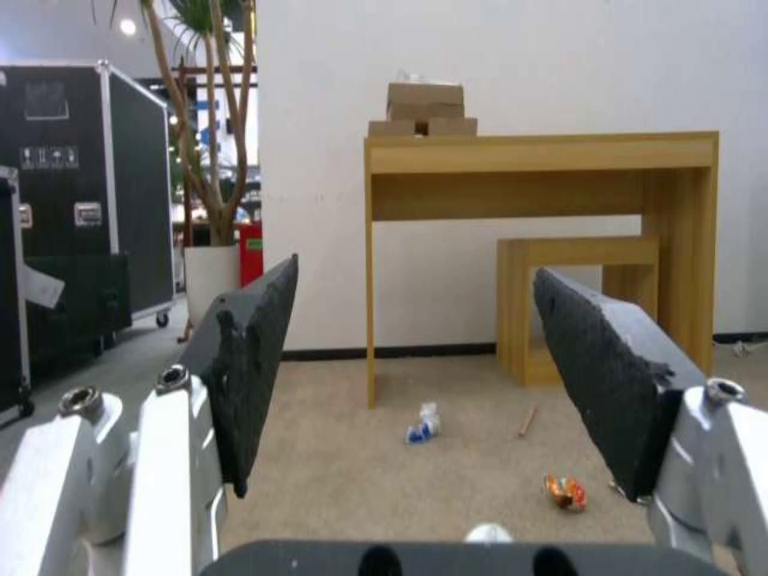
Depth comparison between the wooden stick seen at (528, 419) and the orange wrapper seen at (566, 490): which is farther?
The wooden stick.

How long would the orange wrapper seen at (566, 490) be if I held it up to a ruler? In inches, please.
3.6 inches.

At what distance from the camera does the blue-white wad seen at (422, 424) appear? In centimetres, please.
122.9 centimetres.

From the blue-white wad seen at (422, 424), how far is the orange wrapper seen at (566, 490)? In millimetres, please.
450 millimetres.

